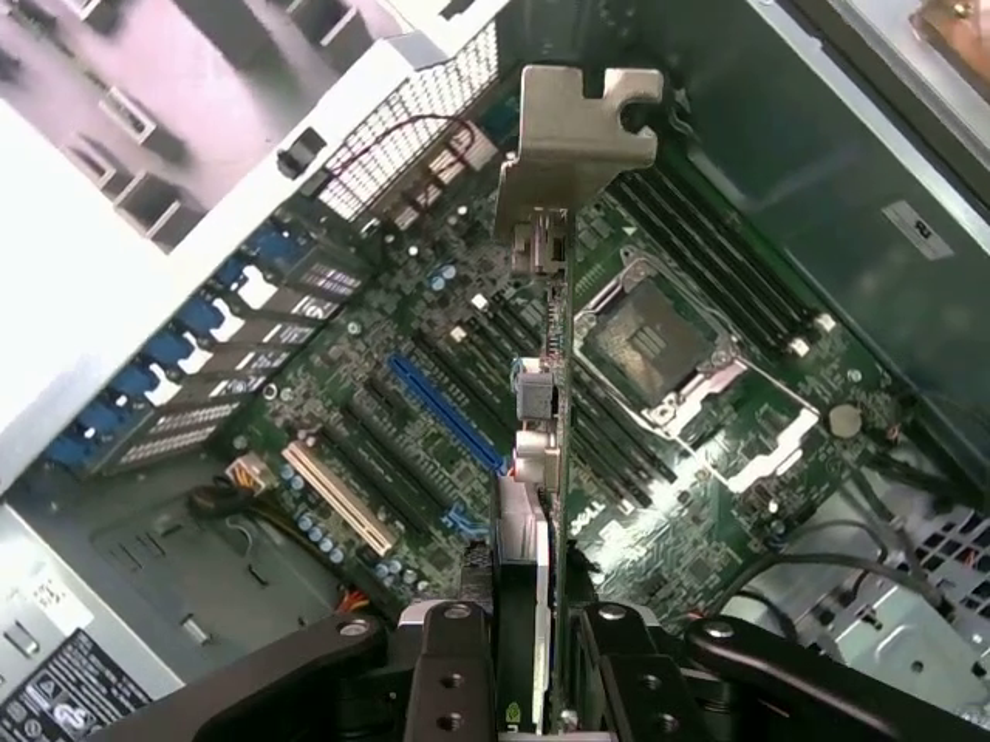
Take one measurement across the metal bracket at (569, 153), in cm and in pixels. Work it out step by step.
True size ~ 2.4 cm
Opposite edges: (519, 149), (651, 161)
Size in pixels = sqrt((651 - 519)**2 + (161 - 149)**2) = 133 px
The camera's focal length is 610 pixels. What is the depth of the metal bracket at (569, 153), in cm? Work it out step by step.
Distance = focal length * true size / size in pixels = 610 * 2.4 / 133 = 11.0 cm
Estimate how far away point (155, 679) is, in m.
0.231
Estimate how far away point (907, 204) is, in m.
0.231
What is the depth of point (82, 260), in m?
0.391
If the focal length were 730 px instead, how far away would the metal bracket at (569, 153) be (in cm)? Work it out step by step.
Distance = focal length * true size / size in pixels = 730 * 2.4 / 133 = 13.2 cm
